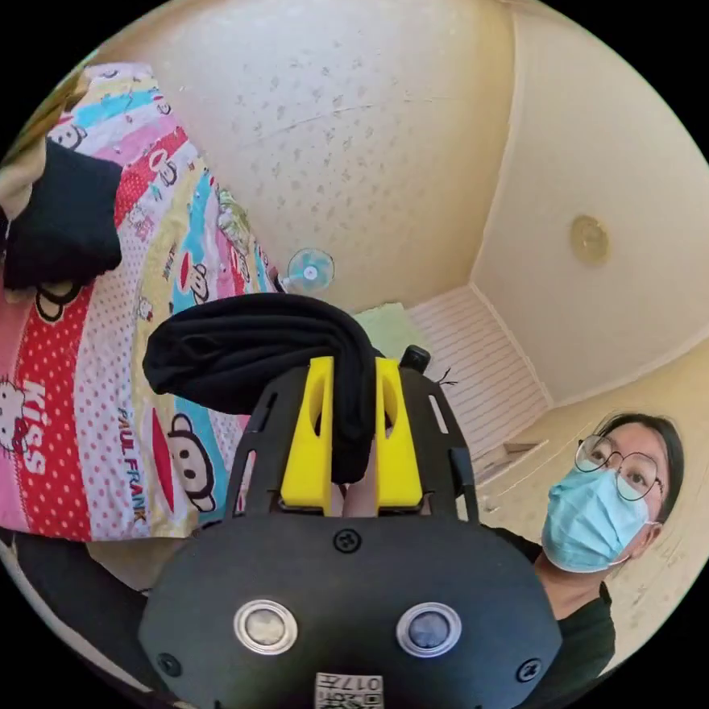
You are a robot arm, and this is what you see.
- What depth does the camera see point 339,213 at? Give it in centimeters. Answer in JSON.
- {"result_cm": 144.9}
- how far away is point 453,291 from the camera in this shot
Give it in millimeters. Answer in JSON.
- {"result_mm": 2765}
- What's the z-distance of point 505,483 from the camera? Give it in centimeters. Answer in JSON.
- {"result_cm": 117.7}
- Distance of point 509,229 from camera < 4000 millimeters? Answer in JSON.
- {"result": true}
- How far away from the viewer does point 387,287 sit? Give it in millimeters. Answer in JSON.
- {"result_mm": 2305}
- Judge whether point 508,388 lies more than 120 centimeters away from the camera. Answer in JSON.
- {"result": true}
